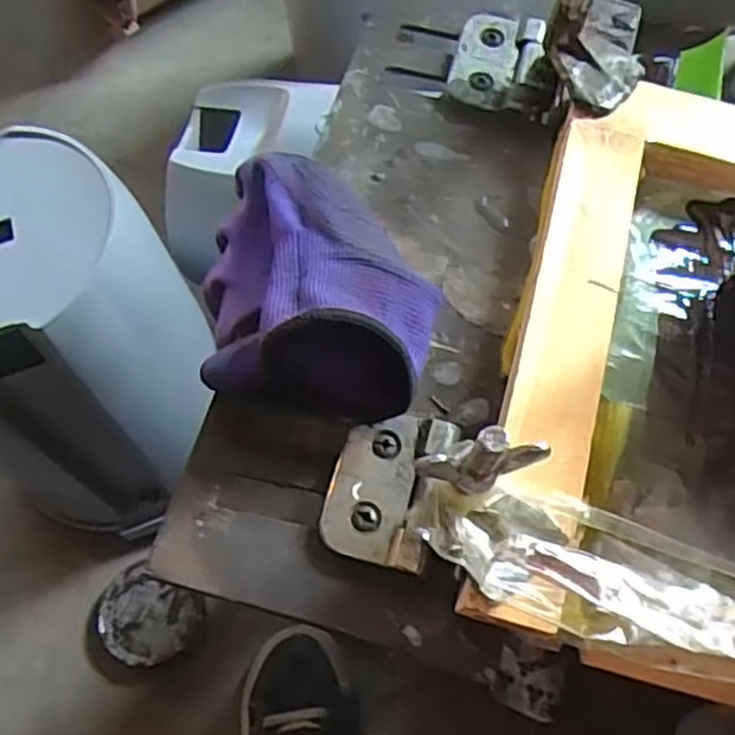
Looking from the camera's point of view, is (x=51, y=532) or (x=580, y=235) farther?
(x=51, y=532)

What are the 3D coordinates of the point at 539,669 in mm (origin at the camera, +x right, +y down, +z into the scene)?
(125, 219, 557)

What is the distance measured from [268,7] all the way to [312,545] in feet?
3.378

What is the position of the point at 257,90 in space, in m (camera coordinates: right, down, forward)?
(-0.109, -0.276, 0.768)

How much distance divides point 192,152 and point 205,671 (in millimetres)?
524

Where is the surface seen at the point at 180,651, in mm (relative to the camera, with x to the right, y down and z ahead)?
(-189, 288, 780)

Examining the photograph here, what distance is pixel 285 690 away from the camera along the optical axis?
2.321ft

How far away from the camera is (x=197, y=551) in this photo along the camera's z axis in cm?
30.1

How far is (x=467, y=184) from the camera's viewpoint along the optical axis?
37.1 cm

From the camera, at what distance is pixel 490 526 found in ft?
0.890

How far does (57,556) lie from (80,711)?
220 millimetres

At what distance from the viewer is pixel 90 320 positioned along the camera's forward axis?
1.852 feet

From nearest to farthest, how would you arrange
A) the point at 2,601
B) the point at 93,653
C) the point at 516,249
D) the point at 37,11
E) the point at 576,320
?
the point at 576,320 < the point at 516,249 < the point at 93,653 < the point at 2,601 < the point at 37,11

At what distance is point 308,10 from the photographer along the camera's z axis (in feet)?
2.891

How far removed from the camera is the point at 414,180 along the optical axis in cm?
37.3

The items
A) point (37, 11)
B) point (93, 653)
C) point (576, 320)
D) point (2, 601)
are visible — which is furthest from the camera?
point (37, 11)

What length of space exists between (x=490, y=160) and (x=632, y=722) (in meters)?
0.404

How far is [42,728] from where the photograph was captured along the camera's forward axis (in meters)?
0.753

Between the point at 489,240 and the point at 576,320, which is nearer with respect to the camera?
the point at 576,320

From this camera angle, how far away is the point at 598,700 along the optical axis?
0.546 meters

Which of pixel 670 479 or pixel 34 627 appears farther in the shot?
pixel 34 627

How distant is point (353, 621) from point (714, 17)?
1074mm

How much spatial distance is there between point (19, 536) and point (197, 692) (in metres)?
0.286
